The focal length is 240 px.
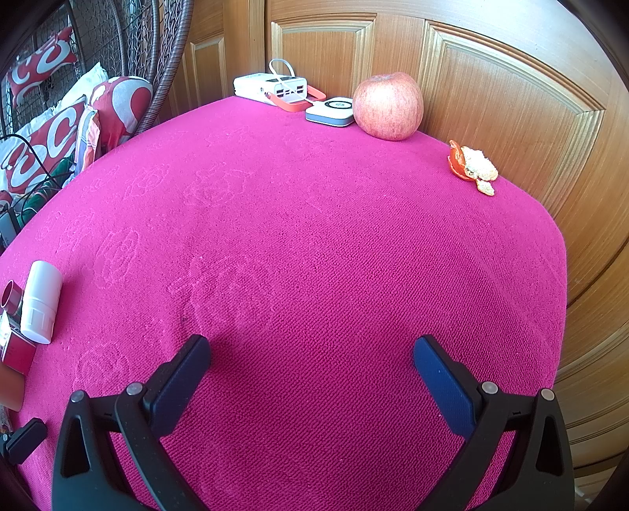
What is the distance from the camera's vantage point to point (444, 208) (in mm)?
169

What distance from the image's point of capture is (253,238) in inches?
6.02

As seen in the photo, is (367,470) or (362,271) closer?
(367,470)

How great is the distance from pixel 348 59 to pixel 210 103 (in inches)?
10.35

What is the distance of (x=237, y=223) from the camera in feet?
0.528

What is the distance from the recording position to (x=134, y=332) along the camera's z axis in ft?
0.364

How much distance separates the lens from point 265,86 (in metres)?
0.302

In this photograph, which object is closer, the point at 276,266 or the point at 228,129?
the point at 276,266

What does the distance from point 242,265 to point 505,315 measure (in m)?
0.168

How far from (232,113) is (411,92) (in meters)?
0.264

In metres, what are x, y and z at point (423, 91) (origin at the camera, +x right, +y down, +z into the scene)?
(0.147, -0.228, 0.233)

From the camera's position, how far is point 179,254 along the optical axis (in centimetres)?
14.5

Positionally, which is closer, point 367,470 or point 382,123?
point 367,470

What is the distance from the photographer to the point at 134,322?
0.115 m

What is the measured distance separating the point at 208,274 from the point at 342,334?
0.277 ft

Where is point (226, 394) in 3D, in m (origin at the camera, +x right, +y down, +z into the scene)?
(-0.040, 0.061, 0.097)

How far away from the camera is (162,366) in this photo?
0.244ft
